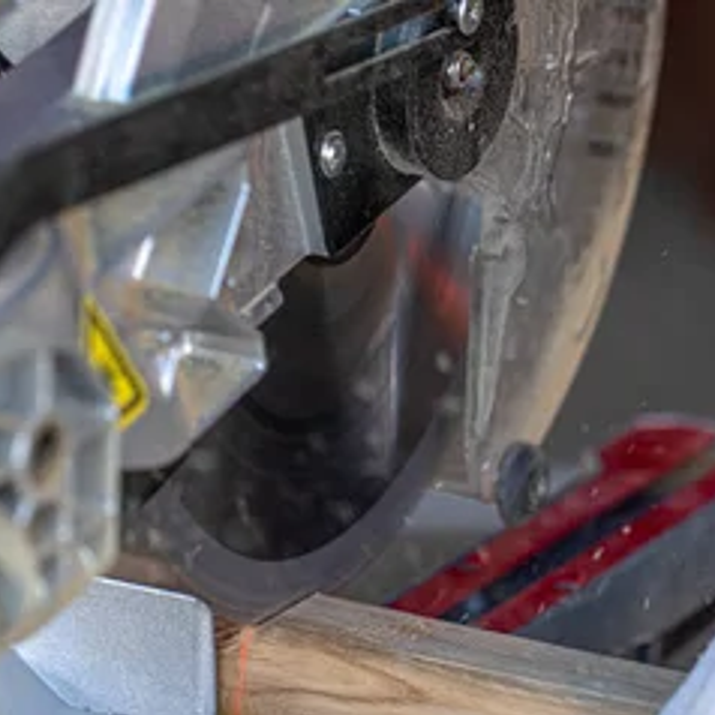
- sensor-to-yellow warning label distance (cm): 114.4
